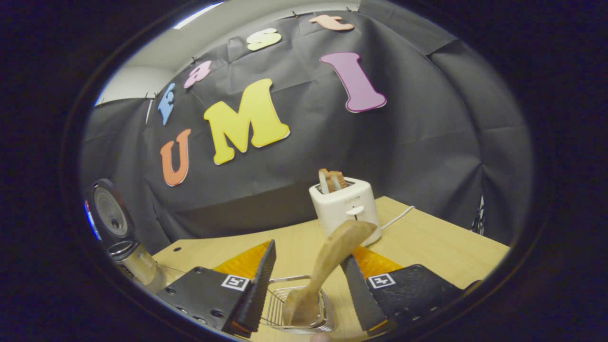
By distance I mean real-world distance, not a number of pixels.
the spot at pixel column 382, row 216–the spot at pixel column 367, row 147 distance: 0.263 meters
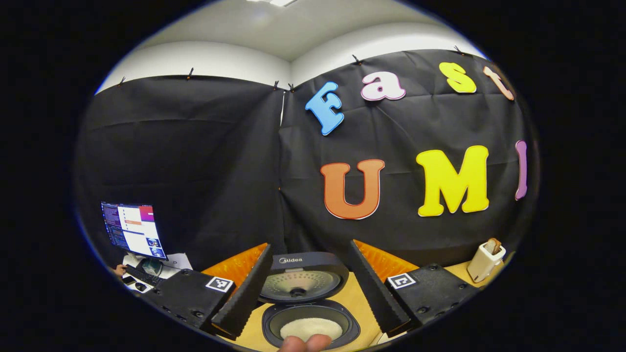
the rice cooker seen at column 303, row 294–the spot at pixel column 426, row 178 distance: 0.564 meters
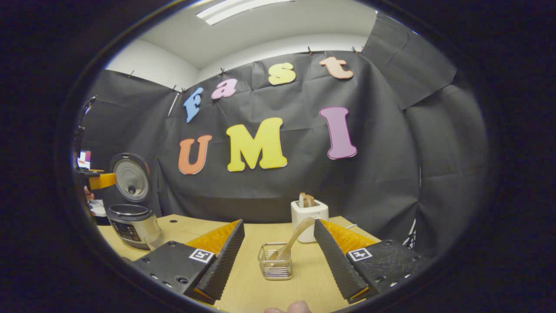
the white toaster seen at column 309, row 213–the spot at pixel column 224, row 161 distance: 0.610 meters
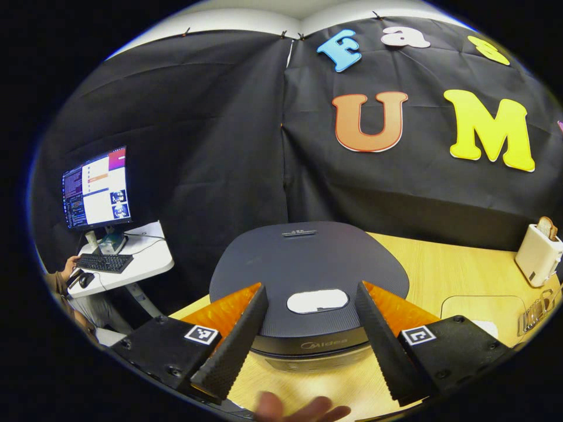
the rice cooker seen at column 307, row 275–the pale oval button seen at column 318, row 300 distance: 0.034 meters
